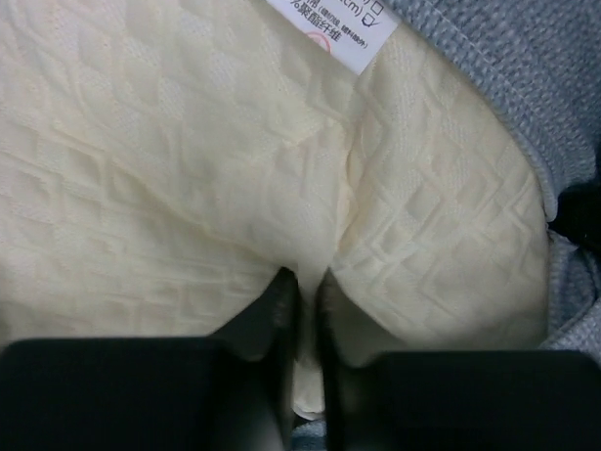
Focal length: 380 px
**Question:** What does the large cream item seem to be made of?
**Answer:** It seems to be made of soft, textured fabric.

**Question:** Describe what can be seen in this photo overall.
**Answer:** A close-up view shows dark gripper fingers pinching a cream, quilted-looking piece of fabric with a raised geometric pattern. A white label with printed text sticks out at the top, and blue-grey textured fabric is visible along the right side.

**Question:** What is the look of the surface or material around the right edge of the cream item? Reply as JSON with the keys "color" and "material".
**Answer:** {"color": "blue-grey", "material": "textured fabric"}

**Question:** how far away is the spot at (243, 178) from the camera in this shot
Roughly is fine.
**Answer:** approximately 4 in

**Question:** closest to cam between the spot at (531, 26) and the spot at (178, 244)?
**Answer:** the spot at (531, 26)

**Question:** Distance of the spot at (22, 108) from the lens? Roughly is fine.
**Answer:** approximately 4 in

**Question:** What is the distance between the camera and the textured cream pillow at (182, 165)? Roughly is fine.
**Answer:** approximately 5 in

